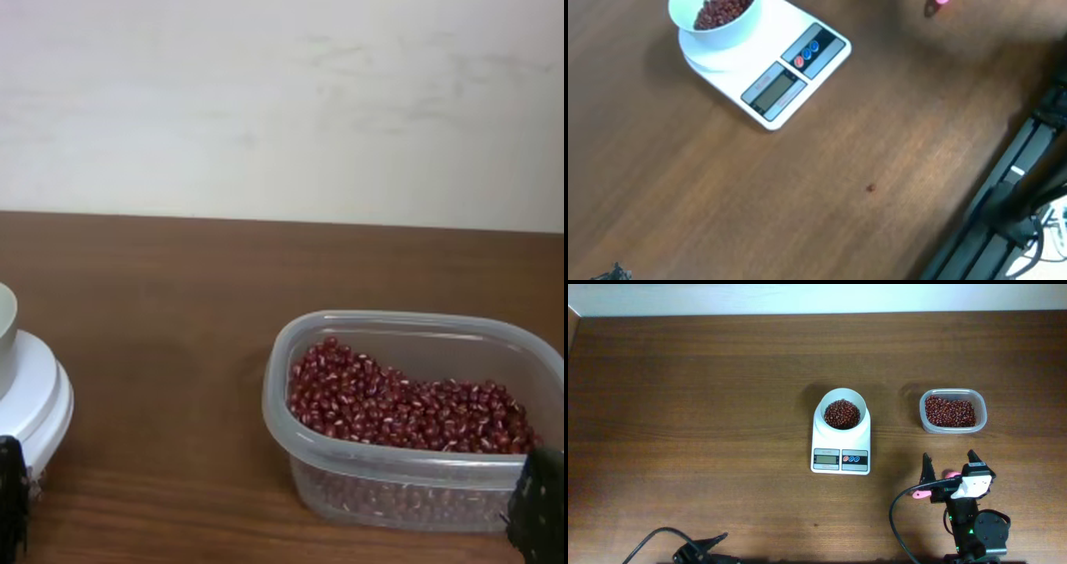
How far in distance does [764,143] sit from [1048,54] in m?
0.350

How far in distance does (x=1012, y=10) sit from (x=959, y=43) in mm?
82

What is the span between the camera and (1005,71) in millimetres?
456

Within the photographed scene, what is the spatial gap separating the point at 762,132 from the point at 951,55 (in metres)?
0.250

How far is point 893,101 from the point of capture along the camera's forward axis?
466mm

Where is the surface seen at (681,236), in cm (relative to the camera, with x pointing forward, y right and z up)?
(43.9, -15.6, -11.0)

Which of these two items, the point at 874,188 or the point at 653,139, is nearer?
the point at 874,188

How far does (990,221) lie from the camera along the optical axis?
1.185 feet

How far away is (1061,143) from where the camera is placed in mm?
235

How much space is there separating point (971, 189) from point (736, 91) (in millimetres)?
297

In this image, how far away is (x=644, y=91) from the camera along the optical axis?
1.804 ft

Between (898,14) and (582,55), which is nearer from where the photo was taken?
(898,14)

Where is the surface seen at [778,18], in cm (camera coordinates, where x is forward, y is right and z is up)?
(51.7, -5.2, 15.8)

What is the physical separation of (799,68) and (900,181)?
0.616ft

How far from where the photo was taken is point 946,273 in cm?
35.2

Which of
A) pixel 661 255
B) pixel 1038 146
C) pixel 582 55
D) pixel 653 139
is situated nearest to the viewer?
pixel 1038 146

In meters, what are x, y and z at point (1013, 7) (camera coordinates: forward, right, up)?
(0.495, 0.247, 0.166)

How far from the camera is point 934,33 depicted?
49.9 centimetres

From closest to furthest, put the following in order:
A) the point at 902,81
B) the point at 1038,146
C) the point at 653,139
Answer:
1. the point at 1038,146
2. the point at 902,81
3. the point at 653,139

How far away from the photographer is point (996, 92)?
1.465 ft

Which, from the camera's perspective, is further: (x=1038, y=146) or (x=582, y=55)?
(x=582, y=55)

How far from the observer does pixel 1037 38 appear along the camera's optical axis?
1.536 feet

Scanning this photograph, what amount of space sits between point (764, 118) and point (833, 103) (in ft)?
0.284
